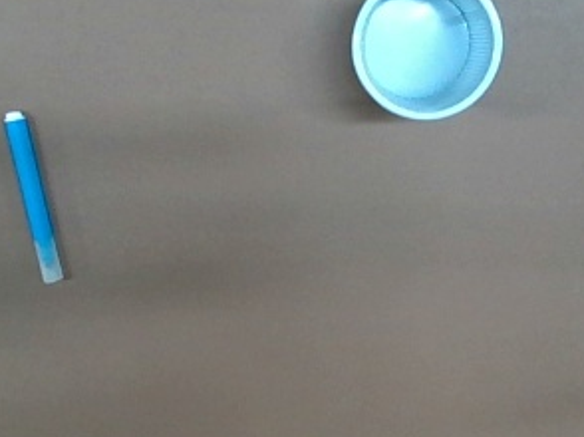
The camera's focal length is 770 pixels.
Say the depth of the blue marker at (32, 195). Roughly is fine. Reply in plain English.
From the viewpoint of this photo, the blue marker at (32, 195) is 59 cm away.
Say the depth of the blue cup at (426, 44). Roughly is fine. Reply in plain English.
From the viewpoint of this photo, the blue cup at (426, 44) is 55 cm away.
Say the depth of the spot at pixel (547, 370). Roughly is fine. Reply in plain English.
From the viewpoint of this photo, the spot at pixel (547, 370) is 61 cm away.
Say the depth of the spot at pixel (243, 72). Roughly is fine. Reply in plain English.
From the viewpoint of this photo, the spot at pixel (243, 72) is 57 cm away.
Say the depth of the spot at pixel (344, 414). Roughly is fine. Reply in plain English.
From the viewpoint of this photo, the spot at pixel (344, 414) is 63 cm away.
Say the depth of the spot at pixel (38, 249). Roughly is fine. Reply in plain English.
From the viewpoint of this photo, the spot at pixel (38, 249) is 60 cm away.
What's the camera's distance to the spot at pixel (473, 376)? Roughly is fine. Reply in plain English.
The distance between the lens and the spot at pixel (473, 376) is 62 cm.
